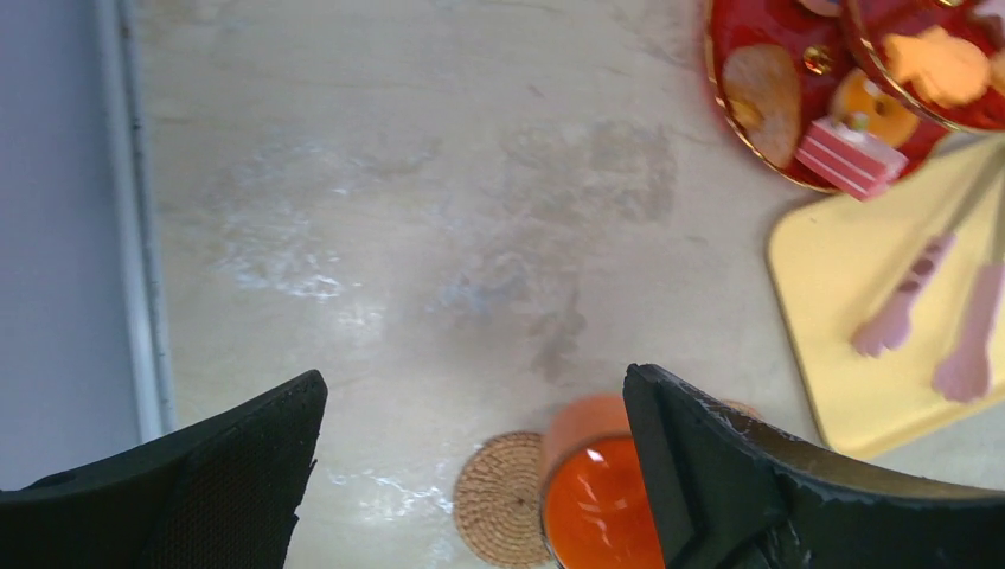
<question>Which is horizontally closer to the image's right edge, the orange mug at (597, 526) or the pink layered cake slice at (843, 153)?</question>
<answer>the pink layered cake slice</answer>
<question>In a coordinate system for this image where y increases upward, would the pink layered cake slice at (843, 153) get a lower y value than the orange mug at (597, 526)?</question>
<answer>no</answer>
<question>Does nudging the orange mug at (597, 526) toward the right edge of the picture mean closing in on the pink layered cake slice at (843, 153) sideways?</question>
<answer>yes</answer>
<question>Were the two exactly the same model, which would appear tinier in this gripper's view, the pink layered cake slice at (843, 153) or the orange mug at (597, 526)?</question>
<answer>the pink layered cake slice</answer>
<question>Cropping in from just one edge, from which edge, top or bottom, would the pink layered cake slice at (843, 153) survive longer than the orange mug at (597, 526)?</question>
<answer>bottom</answer>
